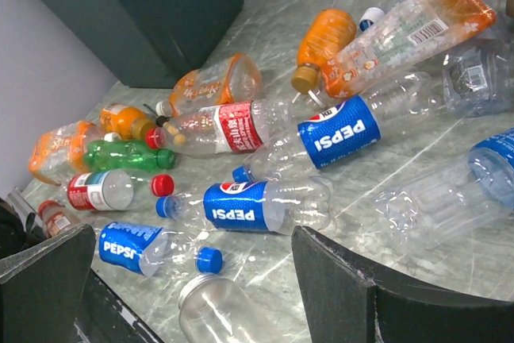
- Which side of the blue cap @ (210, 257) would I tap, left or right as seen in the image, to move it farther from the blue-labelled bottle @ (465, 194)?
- right
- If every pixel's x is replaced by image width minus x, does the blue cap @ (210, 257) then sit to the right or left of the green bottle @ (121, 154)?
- left
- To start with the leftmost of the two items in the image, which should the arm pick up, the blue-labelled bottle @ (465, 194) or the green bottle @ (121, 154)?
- the green bottle
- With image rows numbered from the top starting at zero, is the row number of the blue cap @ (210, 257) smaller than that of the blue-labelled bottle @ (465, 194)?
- no
